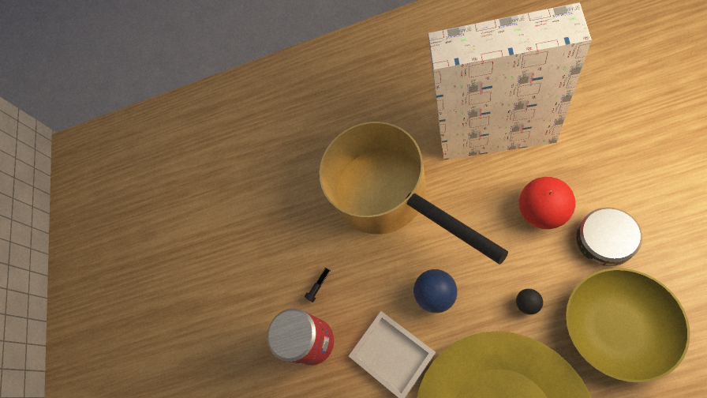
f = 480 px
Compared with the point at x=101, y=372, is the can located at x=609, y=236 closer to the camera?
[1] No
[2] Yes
2
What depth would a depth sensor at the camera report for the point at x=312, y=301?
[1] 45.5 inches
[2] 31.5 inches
2
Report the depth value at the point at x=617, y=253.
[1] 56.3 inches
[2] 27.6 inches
2
